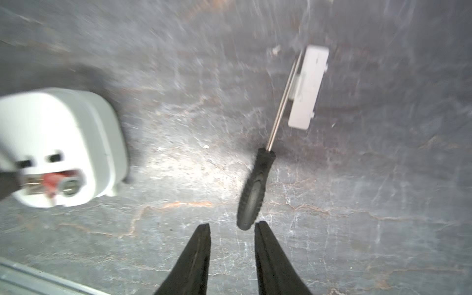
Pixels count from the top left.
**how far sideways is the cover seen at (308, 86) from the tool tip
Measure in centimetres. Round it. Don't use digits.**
Six centimetres right.

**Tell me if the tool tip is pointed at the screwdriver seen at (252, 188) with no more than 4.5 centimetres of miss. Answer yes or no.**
Yes.

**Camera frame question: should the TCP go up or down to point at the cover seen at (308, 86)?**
Up.

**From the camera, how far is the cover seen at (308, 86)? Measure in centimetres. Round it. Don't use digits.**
Thirteen centimetres.

